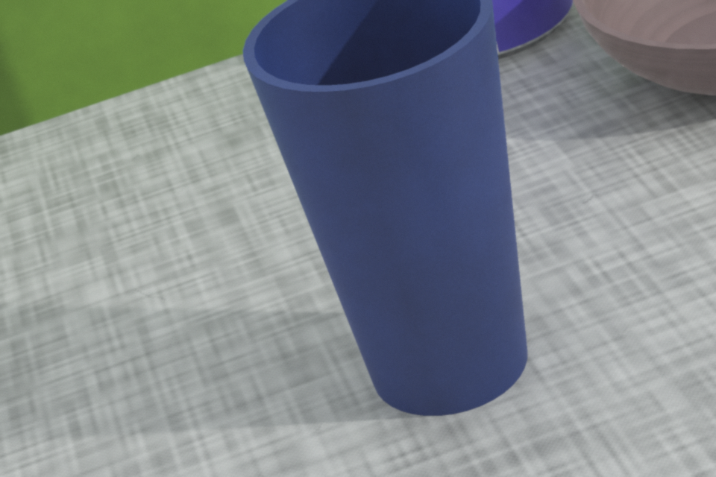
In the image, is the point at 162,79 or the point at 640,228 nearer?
the point at 640,228

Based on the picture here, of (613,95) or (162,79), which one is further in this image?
(162,79)

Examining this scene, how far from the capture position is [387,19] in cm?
48.8

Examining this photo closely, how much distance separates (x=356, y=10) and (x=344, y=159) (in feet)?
0.195

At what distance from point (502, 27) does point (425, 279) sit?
208 millimetres

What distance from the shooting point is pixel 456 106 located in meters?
0.443

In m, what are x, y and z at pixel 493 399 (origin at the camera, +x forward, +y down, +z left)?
(0.500, 0.045, -0.038)

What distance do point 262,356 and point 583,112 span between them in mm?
155

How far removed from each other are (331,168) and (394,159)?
0.017 m

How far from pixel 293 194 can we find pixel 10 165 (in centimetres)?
12.9

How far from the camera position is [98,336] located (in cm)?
57.1

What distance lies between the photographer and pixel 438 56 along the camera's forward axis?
43.5cm

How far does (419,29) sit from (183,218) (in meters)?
0.163

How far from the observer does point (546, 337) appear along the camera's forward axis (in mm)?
519

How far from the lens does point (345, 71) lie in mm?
493

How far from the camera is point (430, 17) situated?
19.03 inches

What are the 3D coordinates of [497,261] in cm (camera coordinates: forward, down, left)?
(47.8, 0.6, -3.7)

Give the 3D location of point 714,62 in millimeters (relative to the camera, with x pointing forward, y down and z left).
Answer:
(568, -57, -114)

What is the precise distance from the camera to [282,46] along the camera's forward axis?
47.8 centimetres

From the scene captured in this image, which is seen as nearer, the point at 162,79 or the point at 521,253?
the point at 521,253

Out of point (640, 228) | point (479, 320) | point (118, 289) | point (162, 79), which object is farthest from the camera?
point (162, 79)

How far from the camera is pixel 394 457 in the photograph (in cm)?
49.0

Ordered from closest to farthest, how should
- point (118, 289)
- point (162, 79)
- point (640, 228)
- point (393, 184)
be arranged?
1. point (393, 184)
2. point (640, 228)
3. point (118, 289)
4. point (162, 79)
